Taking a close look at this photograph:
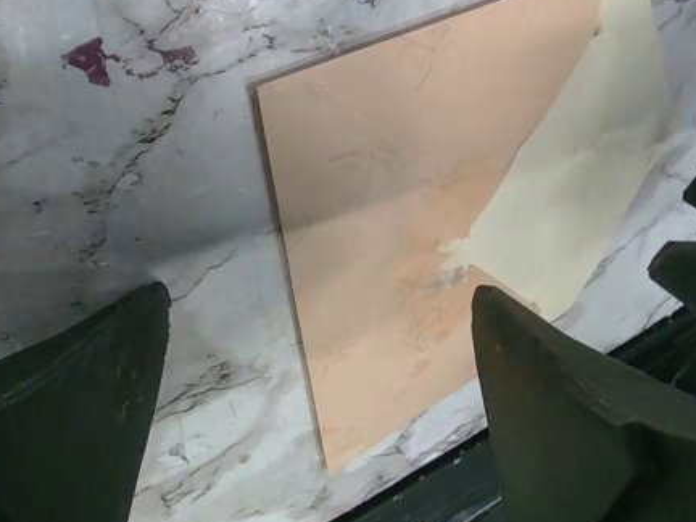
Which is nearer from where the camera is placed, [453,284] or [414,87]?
[414,87]

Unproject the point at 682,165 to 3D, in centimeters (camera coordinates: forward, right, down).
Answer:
(28.0, 15.0, -4.3)

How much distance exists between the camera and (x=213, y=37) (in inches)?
4.89

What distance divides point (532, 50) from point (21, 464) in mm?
162

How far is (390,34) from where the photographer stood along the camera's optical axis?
0.149 meters

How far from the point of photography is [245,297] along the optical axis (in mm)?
170

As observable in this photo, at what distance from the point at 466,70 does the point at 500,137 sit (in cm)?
3.2

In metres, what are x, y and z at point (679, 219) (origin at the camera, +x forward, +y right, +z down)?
(0.310, 0.164, -0.020)

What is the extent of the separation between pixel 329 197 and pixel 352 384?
0.267 ft

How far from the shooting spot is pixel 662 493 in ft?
0.204

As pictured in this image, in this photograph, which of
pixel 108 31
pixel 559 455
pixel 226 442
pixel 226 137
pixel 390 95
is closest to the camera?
pixel 559 455

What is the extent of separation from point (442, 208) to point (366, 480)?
132mm

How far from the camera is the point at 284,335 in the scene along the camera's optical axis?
0.616 feet

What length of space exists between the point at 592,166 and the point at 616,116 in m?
0.020

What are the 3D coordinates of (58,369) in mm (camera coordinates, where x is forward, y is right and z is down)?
(94, -43, 16)

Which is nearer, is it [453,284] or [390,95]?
[390,95]

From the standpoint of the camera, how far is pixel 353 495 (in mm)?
270

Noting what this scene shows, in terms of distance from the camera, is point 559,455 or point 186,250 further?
point 186,250

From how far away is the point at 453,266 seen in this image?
21.8cm

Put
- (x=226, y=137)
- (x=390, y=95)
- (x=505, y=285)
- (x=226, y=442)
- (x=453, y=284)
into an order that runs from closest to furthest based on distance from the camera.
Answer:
(x=226, y=137)
(x=390, y=95)
(x=226, y=442)
(x=453, y=284)
(x=505, y=285)

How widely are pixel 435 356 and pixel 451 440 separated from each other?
0.071m

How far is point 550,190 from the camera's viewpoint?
0.749 ft

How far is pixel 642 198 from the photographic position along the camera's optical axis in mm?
274
